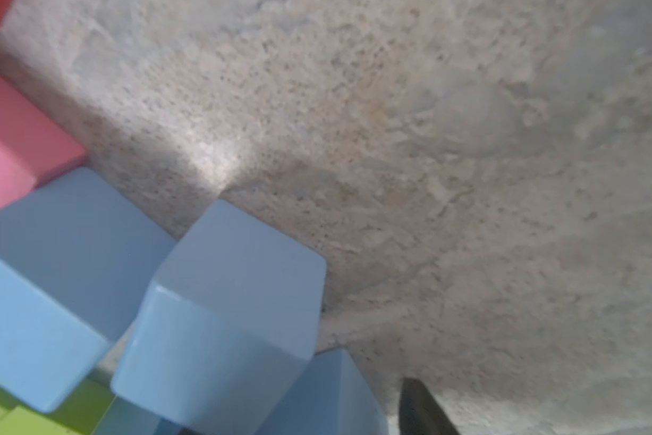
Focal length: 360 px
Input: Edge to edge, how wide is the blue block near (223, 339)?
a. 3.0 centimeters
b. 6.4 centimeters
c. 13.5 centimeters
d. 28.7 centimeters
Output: a.
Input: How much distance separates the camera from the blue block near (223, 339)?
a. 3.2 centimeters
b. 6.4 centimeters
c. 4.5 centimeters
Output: b.
